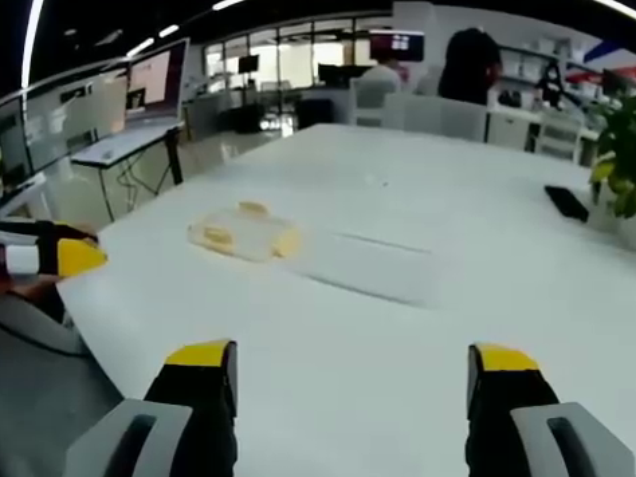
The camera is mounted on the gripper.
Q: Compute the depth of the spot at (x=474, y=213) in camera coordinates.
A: Estimated at 46.8 cm.
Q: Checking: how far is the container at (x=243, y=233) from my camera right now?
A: That's 44.9 cm.
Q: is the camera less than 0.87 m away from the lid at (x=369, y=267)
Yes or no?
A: Yes.
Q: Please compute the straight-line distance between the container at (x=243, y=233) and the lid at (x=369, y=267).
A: The distance is about 20.9 cm.
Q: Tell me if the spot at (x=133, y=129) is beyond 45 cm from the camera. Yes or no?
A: Yes.
